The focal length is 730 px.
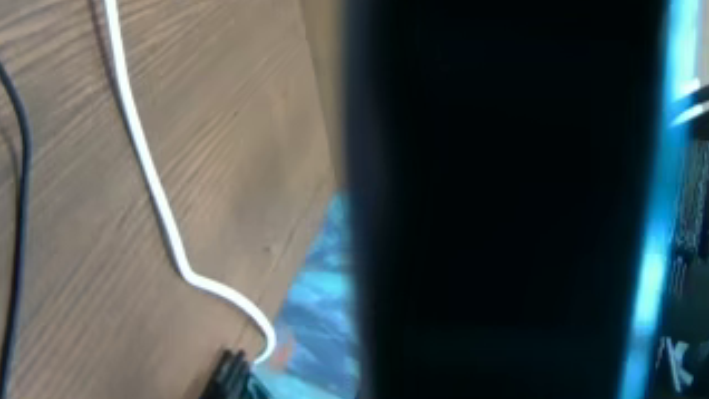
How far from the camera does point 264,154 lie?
0.83 metres

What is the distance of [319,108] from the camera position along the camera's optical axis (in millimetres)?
1011

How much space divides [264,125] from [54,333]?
38.1 centimetres

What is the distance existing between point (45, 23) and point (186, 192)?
0.21 metres

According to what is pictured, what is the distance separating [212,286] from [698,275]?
1.973 feet

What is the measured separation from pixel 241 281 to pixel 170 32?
266 millimetres

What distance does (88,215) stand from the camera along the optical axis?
0.54 m

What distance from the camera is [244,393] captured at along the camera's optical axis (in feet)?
2.37

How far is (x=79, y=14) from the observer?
523mm

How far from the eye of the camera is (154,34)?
616 mm

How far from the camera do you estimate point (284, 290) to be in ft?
2.90

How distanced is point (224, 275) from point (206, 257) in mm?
41

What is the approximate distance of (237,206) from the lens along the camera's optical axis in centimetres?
76.0

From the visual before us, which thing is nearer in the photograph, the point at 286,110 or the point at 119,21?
the point at 119,21

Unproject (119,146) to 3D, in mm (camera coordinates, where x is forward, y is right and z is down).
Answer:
(569, -173, -41)

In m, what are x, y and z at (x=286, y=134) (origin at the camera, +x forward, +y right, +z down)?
(0.891, -0.079, -0.079)

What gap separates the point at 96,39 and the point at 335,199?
0.56 m

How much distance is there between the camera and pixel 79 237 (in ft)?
1.73

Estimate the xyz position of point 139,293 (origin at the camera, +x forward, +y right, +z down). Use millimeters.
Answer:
(594, -164, 72)

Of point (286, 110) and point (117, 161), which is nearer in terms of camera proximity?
point (117, 161)
